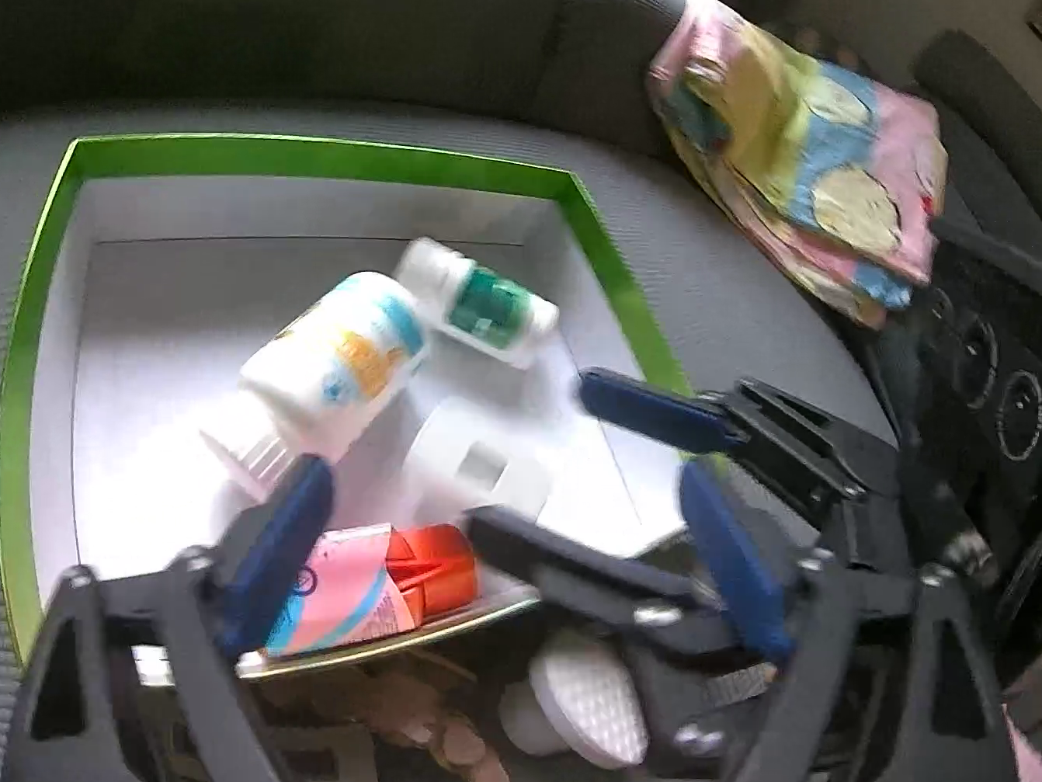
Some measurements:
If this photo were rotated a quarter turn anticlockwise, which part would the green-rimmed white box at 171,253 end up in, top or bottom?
bottom
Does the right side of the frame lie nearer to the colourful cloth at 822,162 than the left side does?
yes
